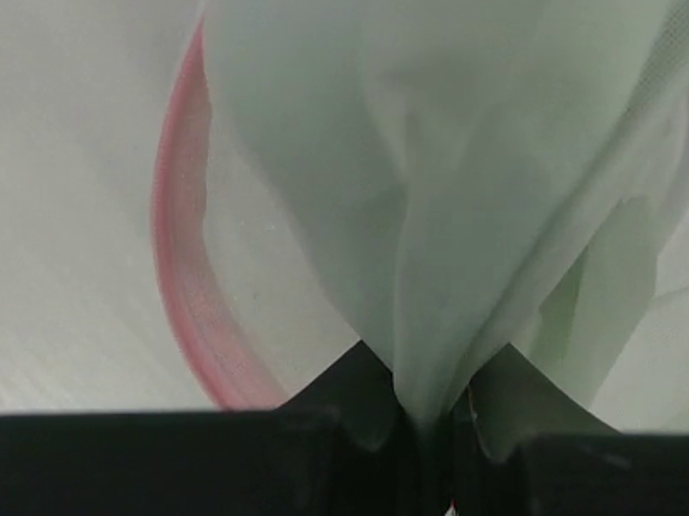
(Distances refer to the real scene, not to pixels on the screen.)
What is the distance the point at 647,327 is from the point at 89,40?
20.5 centimetres

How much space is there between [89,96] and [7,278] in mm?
57

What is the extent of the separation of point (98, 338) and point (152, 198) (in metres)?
0.044

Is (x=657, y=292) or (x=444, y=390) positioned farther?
(x=657, y=292)

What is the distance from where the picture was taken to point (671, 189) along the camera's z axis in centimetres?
22.4

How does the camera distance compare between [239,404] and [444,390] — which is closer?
[444,390]

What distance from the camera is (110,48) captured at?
19.6 centimetres

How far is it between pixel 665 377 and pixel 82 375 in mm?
196

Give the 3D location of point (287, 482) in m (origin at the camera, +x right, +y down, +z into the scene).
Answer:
(-0.003, 0.011, 0.034)

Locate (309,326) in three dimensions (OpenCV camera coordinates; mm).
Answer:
(-10, 21, 218)

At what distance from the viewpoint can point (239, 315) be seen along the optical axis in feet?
0.709

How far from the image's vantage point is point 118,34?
0.196 m

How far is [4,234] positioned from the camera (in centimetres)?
20.0

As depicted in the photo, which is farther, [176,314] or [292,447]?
[176,314]

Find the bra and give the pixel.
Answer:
[476,142]

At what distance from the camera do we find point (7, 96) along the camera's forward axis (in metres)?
0.195

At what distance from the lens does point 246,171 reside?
20.8cm

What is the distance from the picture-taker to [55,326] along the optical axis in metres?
0.206
